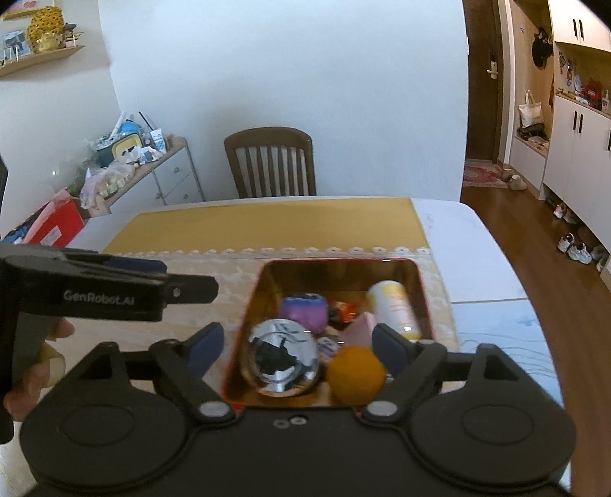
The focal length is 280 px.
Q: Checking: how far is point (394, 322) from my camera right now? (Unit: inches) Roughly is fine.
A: ~10 in
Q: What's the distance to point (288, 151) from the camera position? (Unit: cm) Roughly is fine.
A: ~107 cm
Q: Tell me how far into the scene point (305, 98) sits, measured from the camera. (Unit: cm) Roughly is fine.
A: ~102 cm
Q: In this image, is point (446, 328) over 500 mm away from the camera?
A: No
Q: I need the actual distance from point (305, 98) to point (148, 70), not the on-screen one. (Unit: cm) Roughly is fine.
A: ~75 cm
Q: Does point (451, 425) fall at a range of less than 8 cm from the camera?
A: Yes
